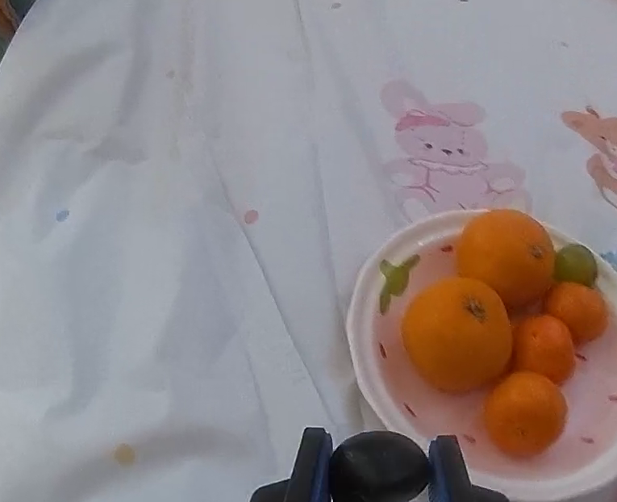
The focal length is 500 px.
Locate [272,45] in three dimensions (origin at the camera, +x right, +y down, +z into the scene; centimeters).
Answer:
(-3.8, -19.3, 44.0)

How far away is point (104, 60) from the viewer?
0.378m

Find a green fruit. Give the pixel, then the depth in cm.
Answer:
[576, 264], 28.3 cm

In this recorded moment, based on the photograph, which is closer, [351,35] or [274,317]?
[274,317]

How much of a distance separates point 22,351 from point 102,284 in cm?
6.3

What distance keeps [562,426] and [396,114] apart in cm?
28.0

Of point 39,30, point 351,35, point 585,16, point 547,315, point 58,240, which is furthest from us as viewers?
point 585,16

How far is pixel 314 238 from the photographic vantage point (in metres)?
0.317

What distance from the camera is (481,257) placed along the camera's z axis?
276 millimetres

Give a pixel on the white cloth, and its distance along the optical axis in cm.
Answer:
(181, 257), 29.4 cm

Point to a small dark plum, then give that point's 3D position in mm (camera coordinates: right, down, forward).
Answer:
(379,474), at (15, 49, 102)

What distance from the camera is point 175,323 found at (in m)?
0.265

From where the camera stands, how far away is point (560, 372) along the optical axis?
242mm

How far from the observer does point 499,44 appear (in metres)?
0.479

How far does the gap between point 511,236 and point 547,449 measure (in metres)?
0.123

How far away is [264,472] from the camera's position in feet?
0.728

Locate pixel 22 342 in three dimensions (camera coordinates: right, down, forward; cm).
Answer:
(-16.8, 4.6, 25.1)

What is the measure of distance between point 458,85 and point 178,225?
0.932 feet

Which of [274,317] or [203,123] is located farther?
[203,123]

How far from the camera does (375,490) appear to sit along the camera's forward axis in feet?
0.330
